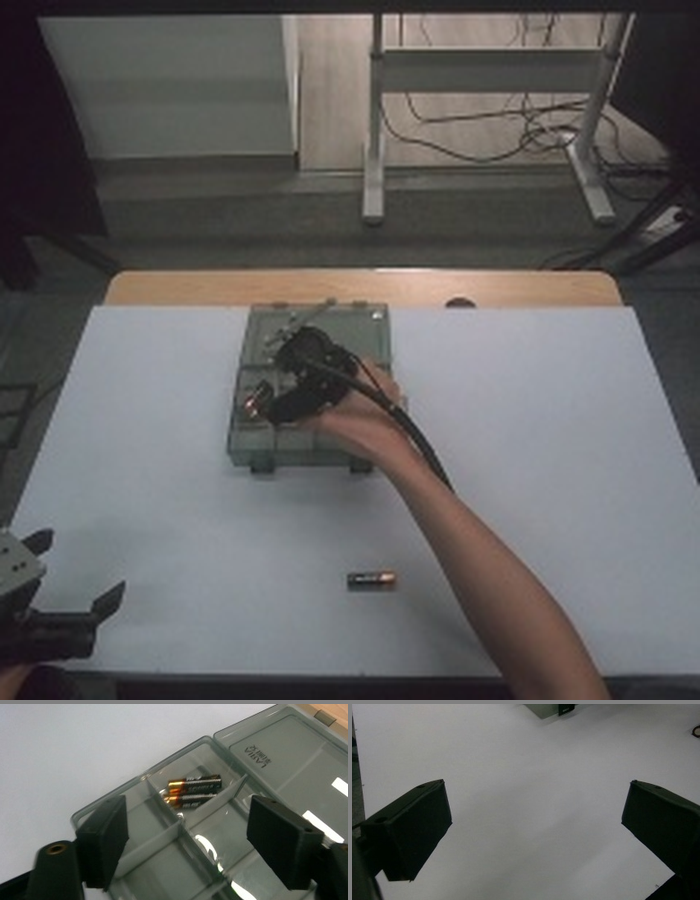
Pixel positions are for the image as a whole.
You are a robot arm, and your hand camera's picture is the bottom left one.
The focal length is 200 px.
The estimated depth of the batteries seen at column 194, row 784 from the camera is 181 millimeters.
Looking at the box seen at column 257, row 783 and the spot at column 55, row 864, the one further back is the box seen at column 257, row 783.
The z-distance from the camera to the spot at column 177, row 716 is 234 millimeters.
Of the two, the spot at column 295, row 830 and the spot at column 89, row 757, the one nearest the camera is the spot at column 295, row 830.
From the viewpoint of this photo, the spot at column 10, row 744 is 220 millimeters away.
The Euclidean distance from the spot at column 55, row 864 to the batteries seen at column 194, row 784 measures 139 millimeters.
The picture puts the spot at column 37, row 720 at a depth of 234 millimeters.
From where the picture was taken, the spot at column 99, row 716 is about 235 millimeters away.
